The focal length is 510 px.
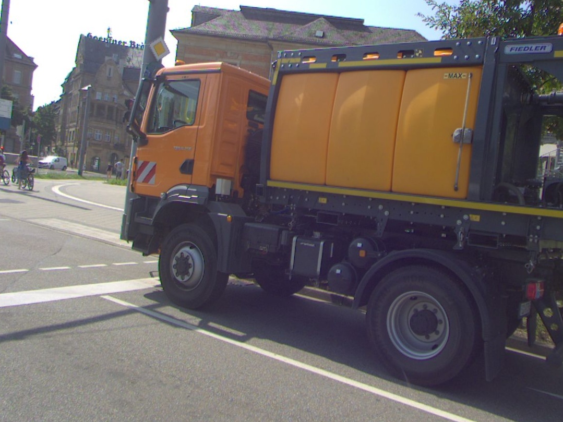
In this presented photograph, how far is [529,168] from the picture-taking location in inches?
242

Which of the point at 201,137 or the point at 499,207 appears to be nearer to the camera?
the point at 499,207

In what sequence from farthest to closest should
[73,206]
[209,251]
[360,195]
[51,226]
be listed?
[73,206], [51,226], [209,251], [360,195]

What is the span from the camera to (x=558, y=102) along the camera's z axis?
220 inches

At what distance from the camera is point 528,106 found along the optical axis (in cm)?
588

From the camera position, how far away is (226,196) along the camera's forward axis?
6429 mm

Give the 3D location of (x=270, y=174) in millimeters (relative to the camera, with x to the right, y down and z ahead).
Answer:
(-120, -394, 5763)

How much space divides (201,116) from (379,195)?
8.90 feet

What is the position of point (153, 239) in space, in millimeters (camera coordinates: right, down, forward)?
(-1817, 385, 7420)

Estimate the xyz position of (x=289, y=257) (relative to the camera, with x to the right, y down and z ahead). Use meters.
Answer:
(0.10, 0.52, 5.92)

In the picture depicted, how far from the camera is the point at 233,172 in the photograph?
6.63 m

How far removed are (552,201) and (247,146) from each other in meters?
3.82

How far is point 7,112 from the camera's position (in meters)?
23.3

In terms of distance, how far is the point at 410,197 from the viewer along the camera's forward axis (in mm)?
4732

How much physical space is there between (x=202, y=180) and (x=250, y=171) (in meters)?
0.69

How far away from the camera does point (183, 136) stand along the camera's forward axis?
660 cm

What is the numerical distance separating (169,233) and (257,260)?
143 centimetres

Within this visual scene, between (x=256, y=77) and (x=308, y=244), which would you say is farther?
(x=256, y=77)

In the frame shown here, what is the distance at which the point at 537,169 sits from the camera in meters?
6.12

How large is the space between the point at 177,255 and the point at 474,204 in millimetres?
3657

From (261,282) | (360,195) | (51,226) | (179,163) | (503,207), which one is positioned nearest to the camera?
(503,207)

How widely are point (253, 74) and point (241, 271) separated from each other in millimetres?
2559

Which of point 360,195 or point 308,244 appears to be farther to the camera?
point 308,244
